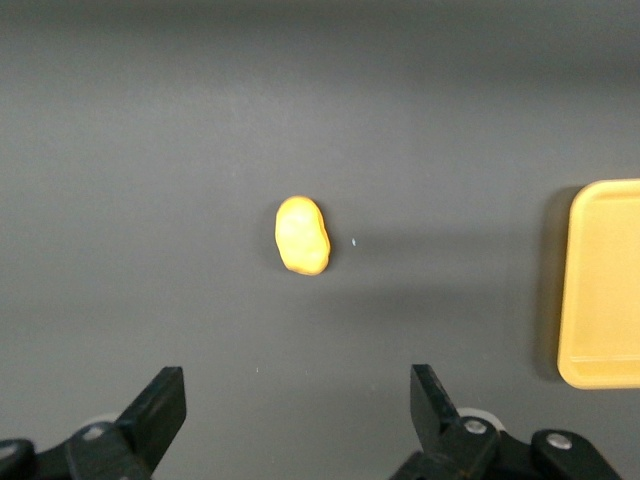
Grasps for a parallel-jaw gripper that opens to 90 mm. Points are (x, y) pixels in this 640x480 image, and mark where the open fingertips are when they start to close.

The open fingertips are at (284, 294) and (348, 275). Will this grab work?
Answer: No

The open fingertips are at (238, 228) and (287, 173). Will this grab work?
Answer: No

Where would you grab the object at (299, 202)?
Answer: [[271, 243], [334, 226]]

